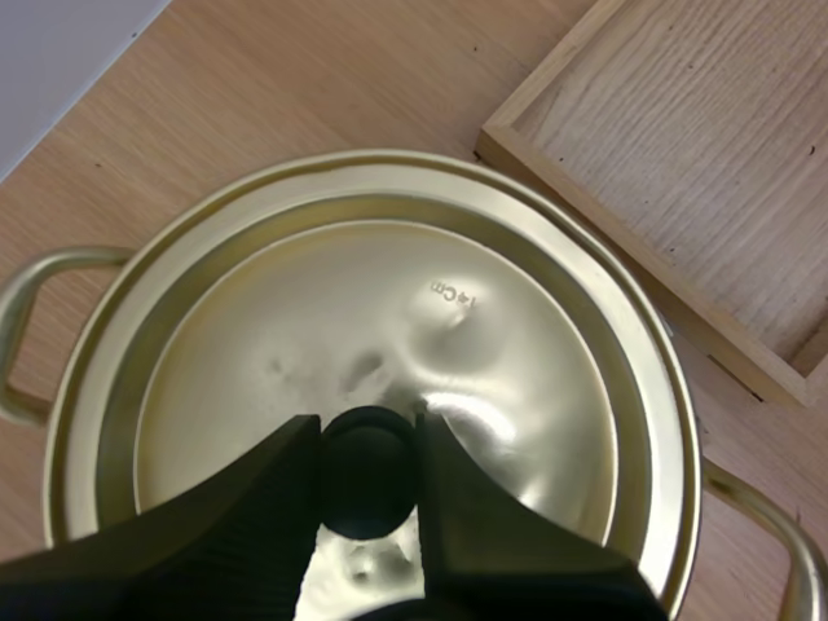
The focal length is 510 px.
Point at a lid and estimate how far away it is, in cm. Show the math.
Position in the image: (406, 283)
Edge pixels: (85, 330), (686, 396)
Apparent span = √((686 - 85)² + (396 - 330)²) = 605 px
Real span ≈ 15.9 cm
Distance = focal length × real span / apparent span = 510 × 15.9 / 605 = 13.4 cm
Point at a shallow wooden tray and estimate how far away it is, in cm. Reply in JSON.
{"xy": [670, 119], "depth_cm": 20.7}
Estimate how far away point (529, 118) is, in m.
0.207
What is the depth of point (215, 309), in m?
0.141
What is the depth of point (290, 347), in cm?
14.1
